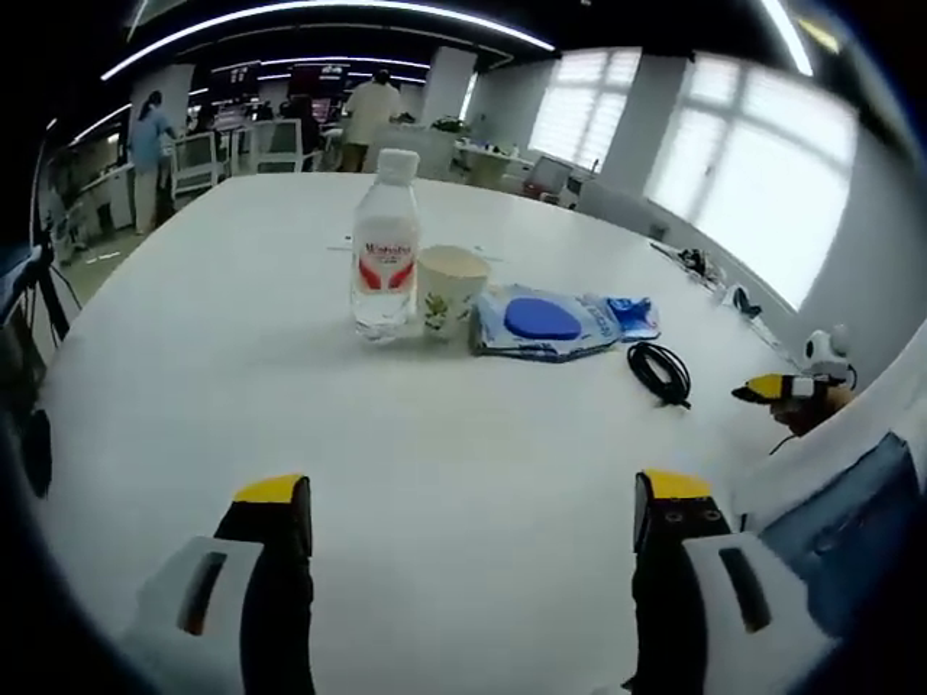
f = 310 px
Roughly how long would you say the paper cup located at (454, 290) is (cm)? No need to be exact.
Approximately 9 cm.

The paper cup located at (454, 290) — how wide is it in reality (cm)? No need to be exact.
Approximately 6 cm.

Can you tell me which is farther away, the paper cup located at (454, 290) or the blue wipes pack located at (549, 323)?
The blue wipes pack.

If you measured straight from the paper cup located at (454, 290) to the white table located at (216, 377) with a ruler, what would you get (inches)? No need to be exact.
Approximately 9 in.

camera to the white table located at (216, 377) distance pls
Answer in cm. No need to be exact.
Approximately 20 cm.

